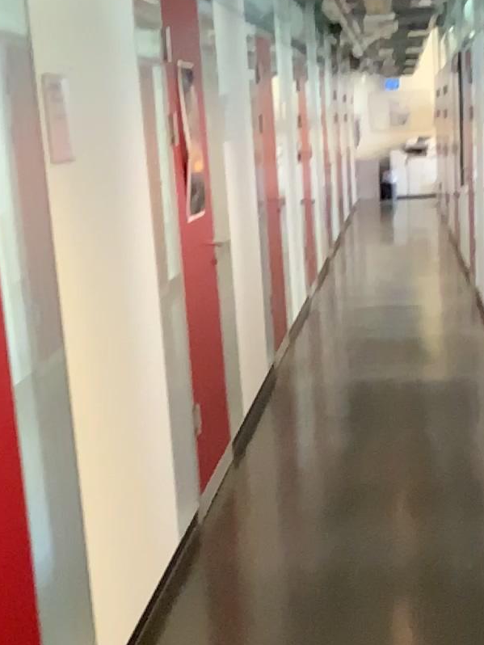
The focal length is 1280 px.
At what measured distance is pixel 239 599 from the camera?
4321mm

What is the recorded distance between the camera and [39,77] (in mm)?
3454

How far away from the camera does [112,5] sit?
4079 millimetres

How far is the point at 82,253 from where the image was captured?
370cm

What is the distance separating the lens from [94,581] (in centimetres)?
356

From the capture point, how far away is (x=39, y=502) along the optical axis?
3106mm
